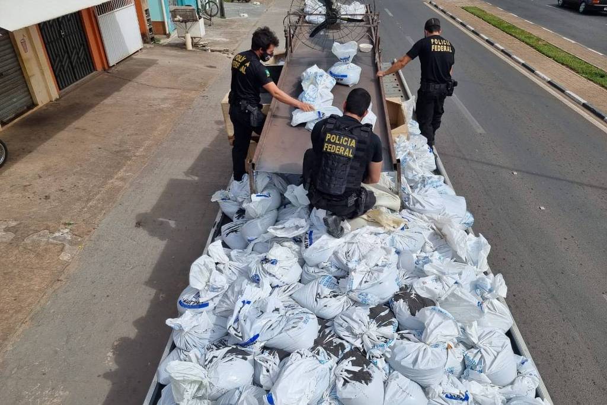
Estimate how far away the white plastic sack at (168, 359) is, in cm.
277.0
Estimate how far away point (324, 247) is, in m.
3.240
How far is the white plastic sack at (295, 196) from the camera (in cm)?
387.9
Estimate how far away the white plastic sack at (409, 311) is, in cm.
287.3
